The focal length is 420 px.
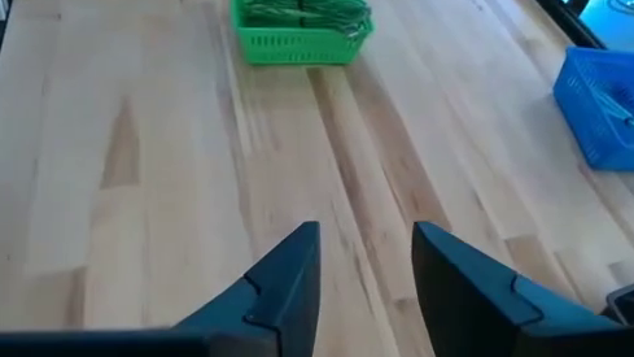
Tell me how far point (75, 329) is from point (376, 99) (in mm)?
353

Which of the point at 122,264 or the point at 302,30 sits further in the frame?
the point at 302,30

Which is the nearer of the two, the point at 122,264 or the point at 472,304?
the point at 472,304

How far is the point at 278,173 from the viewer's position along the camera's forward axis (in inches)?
15.81

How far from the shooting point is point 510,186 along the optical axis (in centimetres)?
42.8

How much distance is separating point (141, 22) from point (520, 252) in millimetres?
483

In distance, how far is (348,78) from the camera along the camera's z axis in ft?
1.604

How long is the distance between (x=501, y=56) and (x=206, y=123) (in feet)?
1.295

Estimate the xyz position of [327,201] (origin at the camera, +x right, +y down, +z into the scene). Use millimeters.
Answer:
(10, 21, 391)

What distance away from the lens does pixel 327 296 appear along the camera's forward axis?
1.119 feet

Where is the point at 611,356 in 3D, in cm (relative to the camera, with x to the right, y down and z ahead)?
(2.9, 1.8, 4.1)

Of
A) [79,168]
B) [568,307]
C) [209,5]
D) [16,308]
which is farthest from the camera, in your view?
[209,5]

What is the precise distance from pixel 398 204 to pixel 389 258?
58 millimetres

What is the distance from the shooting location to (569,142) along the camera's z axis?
475mm

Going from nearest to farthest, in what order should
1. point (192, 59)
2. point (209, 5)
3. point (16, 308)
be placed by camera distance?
point (16, 308)
point (192, 59)
point (209, 5)

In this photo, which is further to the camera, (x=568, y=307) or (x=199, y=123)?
(x=199, y=123)

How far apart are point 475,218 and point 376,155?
11.4 centimetres

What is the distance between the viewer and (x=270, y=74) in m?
0.476

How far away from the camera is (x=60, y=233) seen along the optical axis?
344mm

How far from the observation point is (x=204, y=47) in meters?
0.488

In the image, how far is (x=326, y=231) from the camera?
0.374 m

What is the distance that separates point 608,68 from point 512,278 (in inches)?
22.12

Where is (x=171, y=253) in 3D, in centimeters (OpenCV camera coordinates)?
(-11.7, 6.1, 34.6)
